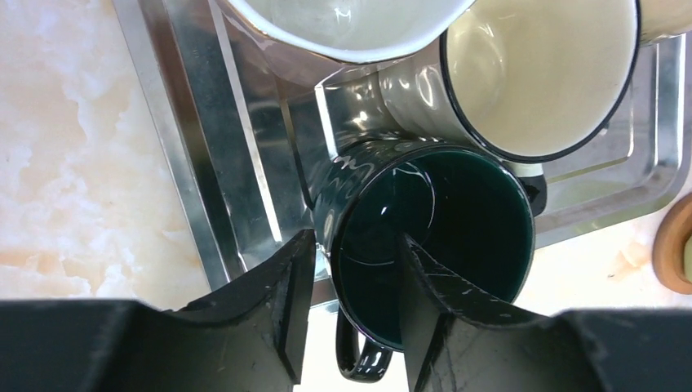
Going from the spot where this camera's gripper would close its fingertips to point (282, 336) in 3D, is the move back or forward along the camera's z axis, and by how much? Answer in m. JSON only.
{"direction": "back", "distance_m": 0.066}

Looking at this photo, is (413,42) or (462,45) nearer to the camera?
(413,42)

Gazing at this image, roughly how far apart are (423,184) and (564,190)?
0.116m

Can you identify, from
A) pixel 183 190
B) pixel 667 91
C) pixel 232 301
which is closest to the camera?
pixel 232 301

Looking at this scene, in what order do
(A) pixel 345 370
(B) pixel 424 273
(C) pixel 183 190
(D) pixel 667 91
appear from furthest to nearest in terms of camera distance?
(D) pixel 667 91 > (C) pixel 183 190 > (A) pixel 345 370 > (B) pixel 424 273

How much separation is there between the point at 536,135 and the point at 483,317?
11.8 centimetres

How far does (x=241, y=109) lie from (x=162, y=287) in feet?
0.370

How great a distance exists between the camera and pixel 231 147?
196mm

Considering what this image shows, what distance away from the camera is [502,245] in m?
0.161

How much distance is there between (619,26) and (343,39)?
12.4 centimetres

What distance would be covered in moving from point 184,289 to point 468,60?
21.8 cm

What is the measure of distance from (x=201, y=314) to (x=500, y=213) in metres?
0.132

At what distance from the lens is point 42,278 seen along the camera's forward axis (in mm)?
189

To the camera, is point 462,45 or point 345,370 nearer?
point 345,370

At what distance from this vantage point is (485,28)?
0.656ft

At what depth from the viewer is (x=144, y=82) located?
17.8 centimetres

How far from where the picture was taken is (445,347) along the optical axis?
0.063 metres

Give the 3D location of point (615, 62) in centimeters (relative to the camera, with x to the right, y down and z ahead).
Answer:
(10.9, -5.5, 14.3)

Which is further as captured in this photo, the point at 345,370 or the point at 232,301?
the point at 345,370

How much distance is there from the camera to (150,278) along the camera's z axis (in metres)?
0.202

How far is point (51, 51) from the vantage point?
170 mm

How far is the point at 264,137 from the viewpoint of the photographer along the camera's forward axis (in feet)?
0.652

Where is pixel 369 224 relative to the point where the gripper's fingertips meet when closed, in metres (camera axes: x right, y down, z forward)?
(0.010, -0.002, 0.063)

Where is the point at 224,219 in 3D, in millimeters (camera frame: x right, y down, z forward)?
(-73, 13, 202)

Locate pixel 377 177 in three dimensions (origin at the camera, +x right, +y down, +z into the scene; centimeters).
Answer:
(0.9, -0.7, 12.8)

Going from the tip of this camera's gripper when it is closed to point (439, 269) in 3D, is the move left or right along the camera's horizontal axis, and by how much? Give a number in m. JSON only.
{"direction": "right", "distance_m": 0.025}

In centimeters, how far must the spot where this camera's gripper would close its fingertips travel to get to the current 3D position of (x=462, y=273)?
6.9
